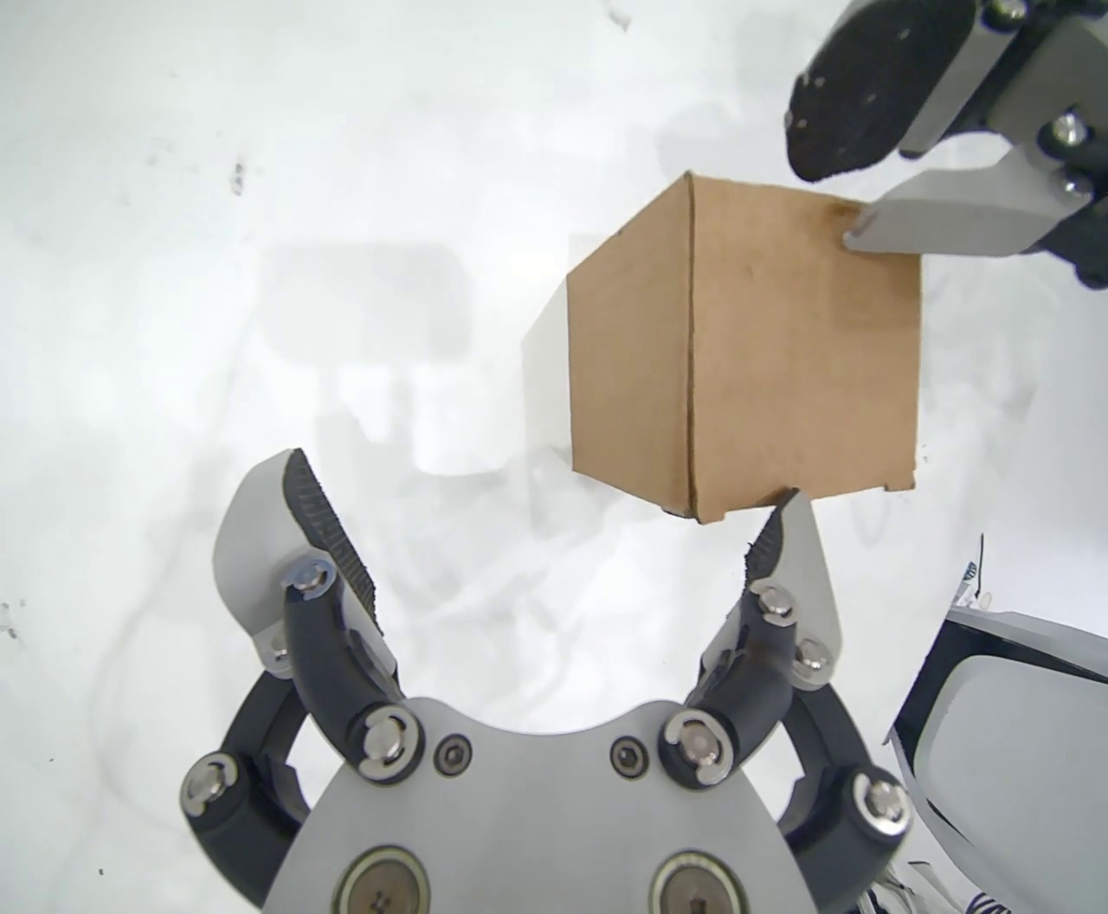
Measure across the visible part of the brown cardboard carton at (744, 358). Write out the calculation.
Physical size ≈ 7.8 cm
Edge pixels: (744, 183), (744, 509)
Size in the image = 509 − 183 = 326 px
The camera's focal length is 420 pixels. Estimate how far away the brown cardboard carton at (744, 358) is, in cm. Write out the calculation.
Depth = focal length × physical size ÷ size in the image = 420 × 7.8 ÷ 326 = 10.0 cm
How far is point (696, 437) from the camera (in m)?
0.098
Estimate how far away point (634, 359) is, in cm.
11.8
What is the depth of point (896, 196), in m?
0.087
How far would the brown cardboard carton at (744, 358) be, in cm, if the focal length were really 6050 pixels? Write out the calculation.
Depth = focal length × physical size ÷ size in the image = 6050 × 7.8 ÷ 326 = 144.8 cm
